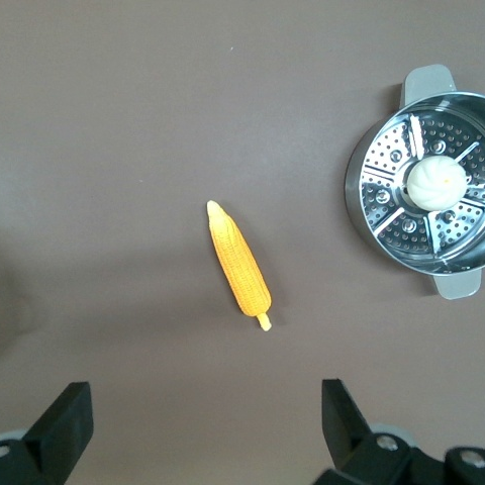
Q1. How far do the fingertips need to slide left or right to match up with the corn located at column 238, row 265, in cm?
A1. right by 2.2 cm

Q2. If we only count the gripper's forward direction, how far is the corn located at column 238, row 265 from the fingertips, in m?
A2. 0.403 m

